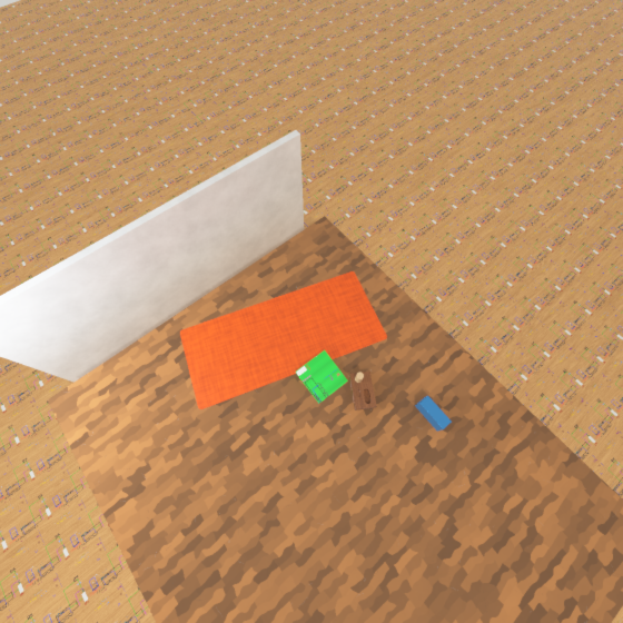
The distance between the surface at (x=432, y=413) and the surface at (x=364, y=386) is 164 mm.
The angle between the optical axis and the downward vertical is 24 degrees.
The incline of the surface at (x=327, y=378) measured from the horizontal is 10 degrees.
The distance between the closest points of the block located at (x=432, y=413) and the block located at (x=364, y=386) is 96 mm.
